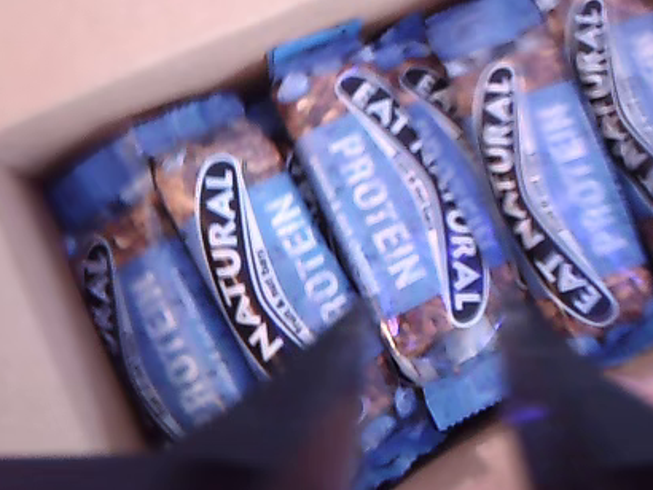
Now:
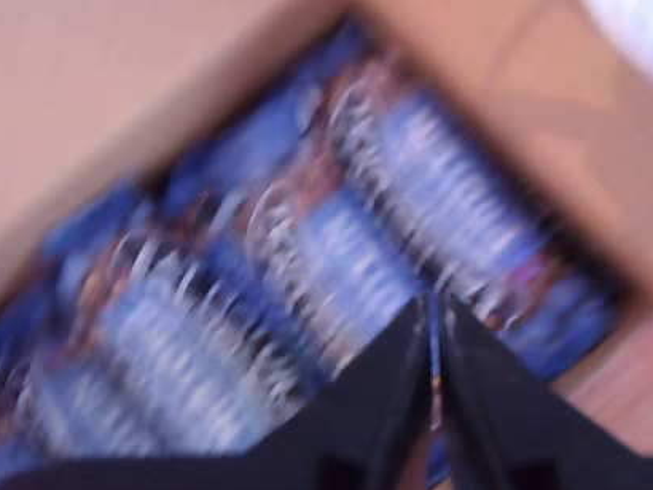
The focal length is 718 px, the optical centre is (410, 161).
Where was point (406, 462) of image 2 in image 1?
on the gripper
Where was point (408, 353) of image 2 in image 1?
on the gripper
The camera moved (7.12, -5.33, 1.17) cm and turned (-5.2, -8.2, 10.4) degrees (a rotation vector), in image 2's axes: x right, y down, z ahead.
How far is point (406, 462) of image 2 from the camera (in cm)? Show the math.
Same point in image 1: it moves with the camera, so can't triangulate
Estimated depth ≈ 9.8 cm
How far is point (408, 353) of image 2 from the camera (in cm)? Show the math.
Same point in image 1: it moves with the camera, so can't triangulate
Estimated depth ≈ 10.5 cm
